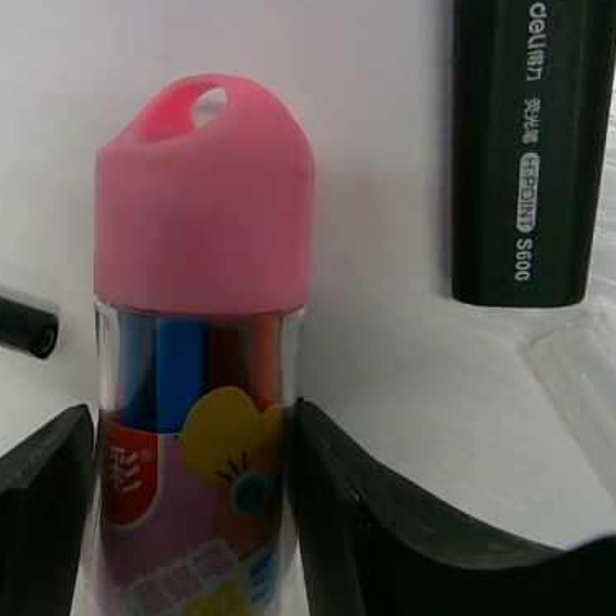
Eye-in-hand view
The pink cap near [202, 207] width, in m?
Probably around 0.042 m.
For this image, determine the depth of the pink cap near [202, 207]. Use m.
Depth: 0.114 m.
